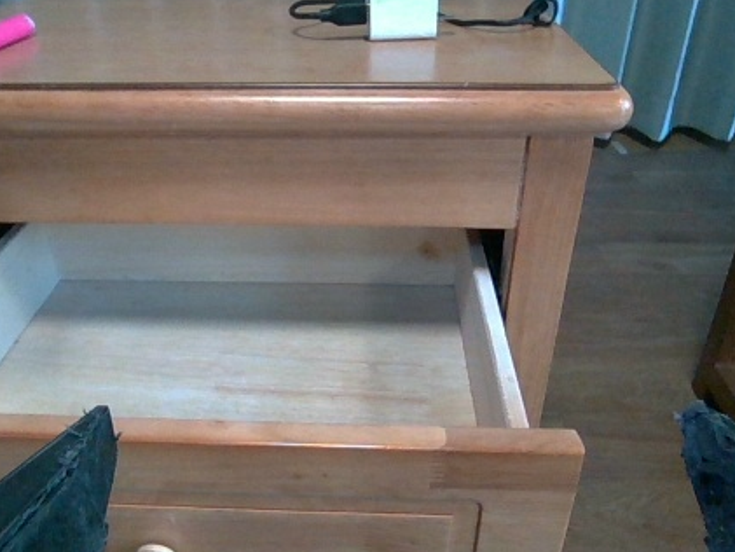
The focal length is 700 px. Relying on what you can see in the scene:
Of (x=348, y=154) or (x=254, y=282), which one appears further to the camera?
(x=254, y=282)

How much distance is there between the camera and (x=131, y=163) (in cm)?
40.6

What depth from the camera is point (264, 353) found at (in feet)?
1.608

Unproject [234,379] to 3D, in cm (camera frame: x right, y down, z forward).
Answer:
(-9.0, 7.0, 46.7)

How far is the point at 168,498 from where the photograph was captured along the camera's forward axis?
29.8cm

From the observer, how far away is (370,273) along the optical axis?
0.559 metres

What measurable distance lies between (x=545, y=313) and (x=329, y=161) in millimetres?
175

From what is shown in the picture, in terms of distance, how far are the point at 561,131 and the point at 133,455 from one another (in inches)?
10.81

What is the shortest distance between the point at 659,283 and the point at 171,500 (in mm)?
975

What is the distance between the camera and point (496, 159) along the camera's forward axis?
40.2 cm

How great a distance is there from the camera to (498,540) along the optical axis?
0.307 meters

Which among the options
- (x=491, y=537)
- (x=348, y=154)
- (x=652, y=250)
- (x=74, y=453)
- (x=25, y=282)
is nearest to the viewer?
(x=74, y=453)

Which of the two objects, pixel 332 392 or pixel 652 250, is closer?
pixel 332 392

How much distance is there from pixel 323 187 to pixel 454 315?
17.1 cm

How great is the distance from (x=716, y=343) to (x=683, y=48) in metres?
0.861

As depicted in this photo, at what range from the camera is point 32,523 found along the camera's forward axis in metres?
0.074

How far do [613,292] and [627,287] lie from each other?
2.8 cm

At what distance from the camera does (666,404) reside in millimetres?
877

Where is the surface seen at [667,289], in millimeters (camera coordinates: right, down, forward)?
(461, 20, 1093)

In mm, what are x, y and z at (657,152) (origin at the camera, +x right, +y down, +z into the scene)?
(633, -270, 1548)

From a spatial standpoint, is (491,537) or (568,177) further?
(568,177)

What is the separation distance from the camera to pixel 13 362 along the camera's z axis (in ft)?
1.559

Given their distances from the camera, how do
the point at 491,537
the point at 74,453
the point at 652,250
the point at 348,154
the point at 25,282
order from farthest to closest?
the point at 652,250 > the point at 25,282 > the point at 348,154 > the point at 491,537 > the point at 74,453
